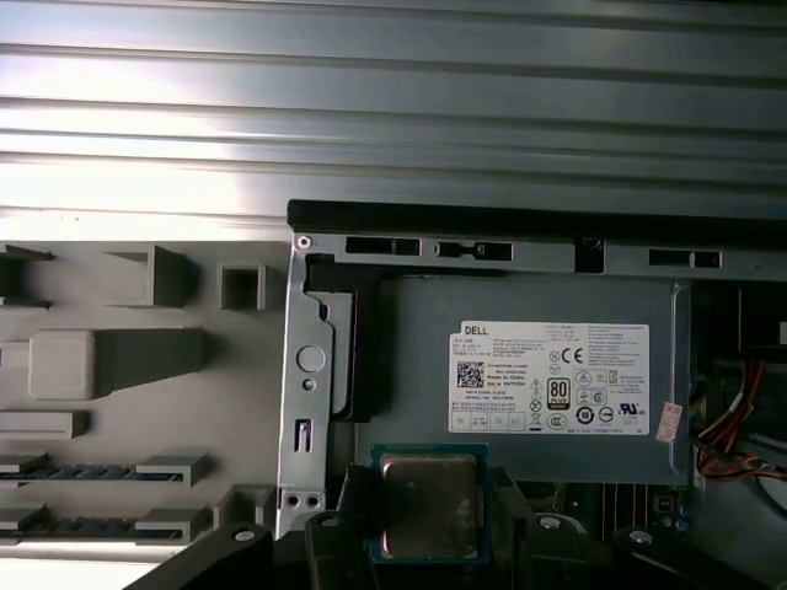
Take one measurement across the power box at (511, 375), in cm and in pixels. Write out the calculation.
Real size ~ 12.0 cm
Edge pixels: (380, 371), (689, 382)
Size in the image = sqrt((689 - 380)**2 + (382 - 371)**2) = 309 px
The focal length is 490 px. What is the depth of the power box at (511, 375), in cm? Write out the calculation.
Distance from the camera = focal length * real size / size in the image = 490 * 12.0 / 309 = 19.0 cm
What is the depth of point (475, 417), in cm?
18.5
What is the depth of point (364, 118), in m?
0.353
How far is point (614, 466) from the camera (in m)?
0.185
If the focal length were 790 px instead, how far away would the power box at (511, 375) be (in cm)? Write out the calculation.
Distance from the camera = focal length * real size / size in the image = 790 * 12.0 / 309 = 30.7 cm
